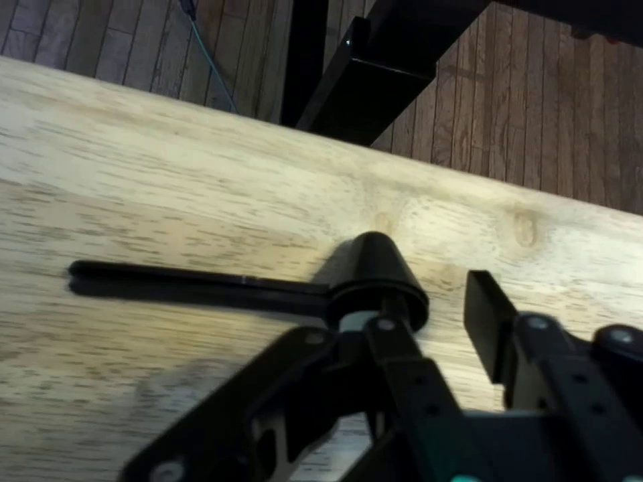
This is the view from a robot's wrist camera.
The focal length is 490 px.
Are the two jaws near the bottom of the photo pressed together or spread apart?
spread apart

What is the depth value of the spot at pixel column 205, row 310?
169 mm.

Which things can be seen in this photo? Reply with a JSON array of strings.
["black scoop-like object with a long handle", "light wooden tabletop", "black gripper", "black frame", "wood plank floor", "thin cable"]

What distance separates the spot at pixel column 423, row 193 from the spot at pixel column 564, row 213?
About 70 mm apart.

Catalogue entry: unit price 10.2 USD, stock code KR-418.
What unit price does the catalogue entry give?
The unit price is 10.2 USD.

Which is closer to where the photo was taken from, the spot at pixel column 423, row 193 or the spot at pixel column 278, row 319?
The spot at pixel column 278, row 319 is in front.

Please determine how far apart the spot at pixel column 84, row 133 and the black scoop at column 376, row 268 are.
Approximately 108 mm.

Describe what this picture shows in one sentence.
A black gripper is positioned at a black, cone-headed scoop with a long handle on a light wooden tabletop, with a dark frame and a plank floor beyond it.

